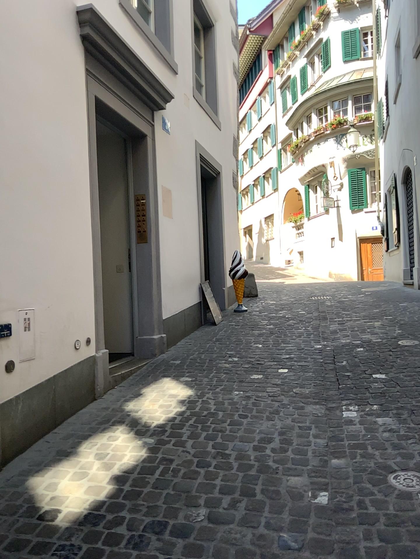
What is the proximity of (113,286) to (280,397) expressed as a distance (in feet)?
7.76

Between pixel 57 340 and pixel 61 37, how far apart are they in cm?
210

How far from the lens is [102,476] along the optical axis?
92.6 inches

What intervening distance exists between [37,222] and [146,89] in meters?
2.37

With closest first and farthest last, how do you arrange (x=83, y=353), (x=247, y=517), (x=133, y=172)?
1. (x=247, y=517)
2. (x=83, y=353)
3. (x=133, y=172)

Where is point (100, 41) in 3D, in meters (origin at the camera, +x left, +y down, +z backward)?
(0.88, -1.89, -3.72)

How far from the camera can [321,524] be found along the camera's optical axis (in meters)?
1.92

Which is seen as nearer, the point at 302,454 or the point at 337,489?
the point at 337,489

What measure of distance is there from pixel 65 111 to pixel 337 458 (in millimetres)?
2845

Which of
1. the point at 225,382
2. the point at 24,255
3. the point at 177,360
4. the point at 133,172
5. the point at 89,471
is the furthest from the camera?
the point at 133,172

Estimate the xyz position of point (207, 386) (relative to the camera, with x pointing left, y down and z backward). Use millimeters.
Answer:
(24, 854, -3658)

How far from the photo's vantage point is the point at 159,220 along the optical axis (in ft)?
16.3

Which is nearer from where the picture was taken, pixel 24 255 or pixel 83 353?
pixel 24 255

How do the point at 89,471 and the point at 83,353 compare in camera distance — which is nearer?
the point at 89,471

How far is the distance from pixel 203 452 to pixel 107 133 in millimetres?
3294

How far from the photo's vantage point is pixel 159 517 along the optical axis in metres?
2.01

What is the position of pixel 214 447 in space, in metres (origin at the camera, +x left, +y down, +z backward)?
(-0.02, 0.95, -2.61)

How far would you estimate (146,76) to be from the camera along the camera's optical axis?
180 inches

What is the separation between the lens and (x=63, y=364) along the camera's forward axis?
3148 mm

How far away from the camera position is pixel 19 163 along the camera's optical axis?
2750 mm

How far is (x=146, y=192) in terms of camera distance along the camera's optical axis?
16.0ft

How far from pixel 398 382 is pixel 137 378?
6.87 ft

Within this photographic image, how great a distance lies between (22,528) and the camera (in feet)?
6.47
